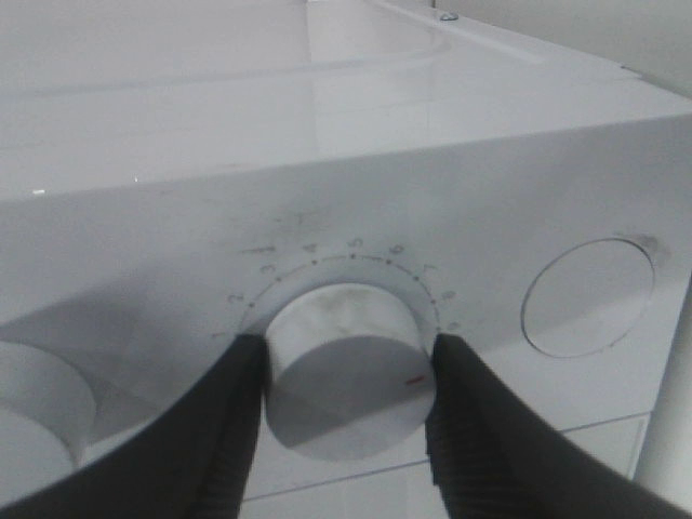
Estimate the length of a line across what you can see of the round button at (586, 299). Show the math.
Physical span ≈ 3.5 cm
Edges: (527, 339), (649, 257)
Span in the image = √((649 - 527)² + (339 - 257)²) = 147 px
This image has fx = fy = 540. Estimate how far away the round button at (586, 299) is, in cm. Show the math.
Depth = focal length · physical span / span in the image = 540 · 3.5 / 147 = 12.9 cm
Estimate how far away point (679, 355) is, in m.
0.163
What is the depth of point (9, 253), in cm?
9.8
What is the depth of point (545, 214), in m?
0.119
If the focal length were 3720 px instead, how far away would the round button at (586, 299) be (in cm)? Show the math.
Depth = focal length · physical span / span in the image = 3720 · 3.5 / 147 = 88.6 cm
